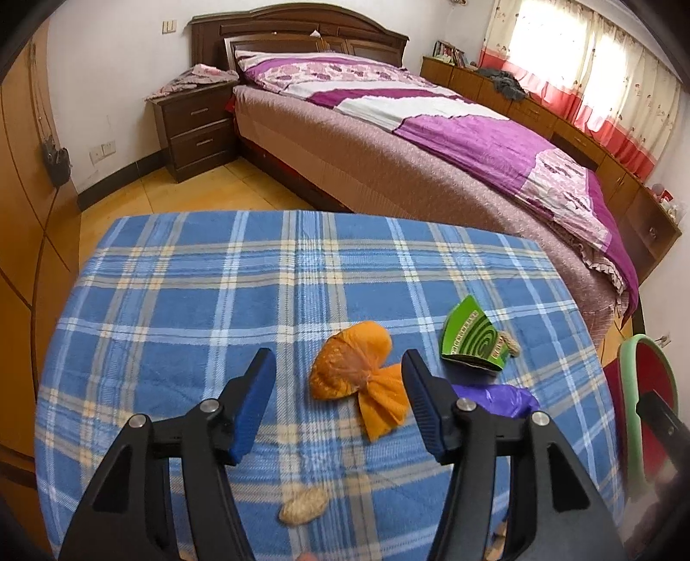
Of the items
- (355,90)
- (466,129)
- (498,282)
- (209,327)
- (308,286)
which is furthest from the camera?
(355,90)

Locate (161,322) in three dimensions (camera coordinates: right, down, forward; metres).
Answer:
(-0.135, 0.027, 0.163)

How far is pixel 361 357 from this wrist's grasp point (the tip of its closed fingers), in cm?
2.2

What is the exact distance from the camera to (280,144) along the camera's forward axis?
103.5 centimetres

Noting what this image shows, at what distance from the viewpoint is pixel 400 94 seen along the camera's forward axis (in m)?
1.110

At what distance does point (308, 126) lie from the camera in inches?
33.61

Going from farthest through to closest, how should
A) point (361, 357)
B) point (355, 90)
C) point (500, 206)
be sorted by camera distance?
1. point (355, 90)
2. point (500, 206)
3. point (361, 357)

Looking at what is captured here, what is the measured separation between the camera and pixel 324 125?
0.810 m

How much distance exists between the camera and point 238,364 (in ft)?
0.515

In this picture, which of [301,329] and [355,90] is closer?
[301,329]

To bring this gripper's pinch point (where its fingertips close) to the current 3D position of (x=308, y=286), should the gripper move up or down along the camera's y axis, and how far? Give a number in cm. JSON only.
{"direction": "up", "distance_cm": 3.4}

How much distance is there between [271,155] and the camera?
3.779ft

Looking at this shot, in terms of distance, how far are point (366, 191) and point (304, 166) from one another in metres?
0.336

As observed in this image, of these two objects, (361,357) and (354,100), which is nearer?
(361,357)

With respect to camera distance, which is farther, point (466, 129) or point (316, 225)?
point (466, 129)

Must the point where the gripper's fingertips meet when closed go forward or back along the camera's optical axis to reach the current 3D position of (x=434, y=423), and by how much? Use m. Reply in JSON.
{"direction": "back", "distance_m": 0.058}

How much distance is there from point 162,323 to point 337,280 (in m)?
0.142

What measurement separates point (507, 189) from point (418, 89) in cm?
127.7

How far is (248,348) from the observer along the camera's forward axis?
0.540ft

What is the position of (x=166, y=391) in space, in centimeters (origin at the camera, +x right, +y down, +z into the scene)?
(-11.4, 6.9, 13.4)

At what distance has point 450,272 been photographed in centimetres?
23.7

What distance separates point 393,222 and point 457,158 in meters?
0.541

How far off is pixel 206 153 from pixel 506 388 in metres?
1.602

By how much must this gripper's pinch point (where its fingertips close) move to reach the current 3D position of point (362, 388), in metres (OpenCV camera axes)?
(0.012, 0.026, 0.017)

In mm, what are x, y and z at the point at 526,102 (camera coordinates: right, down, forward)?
(1887, -1867, 1722)

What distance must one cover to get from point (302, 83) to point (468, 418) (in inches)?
56.30

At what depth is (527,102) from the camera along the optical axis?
1.711 meters
